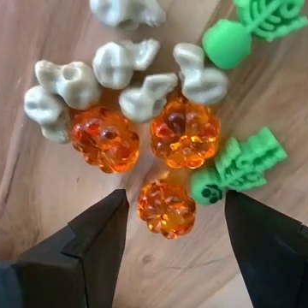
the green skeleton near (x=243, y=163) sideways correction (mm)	21 to the right
